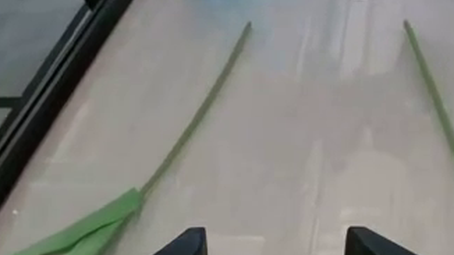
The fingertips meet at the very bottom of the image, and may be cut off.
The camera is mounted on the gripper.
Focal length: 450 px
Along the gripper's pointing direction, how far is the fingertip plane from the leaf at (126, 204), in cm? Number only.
18.5
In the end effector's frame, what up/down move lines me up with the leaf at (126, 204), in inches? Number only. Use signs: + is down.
+2.8
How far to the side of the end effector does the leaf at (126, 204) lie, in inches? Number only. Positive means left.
+3.3
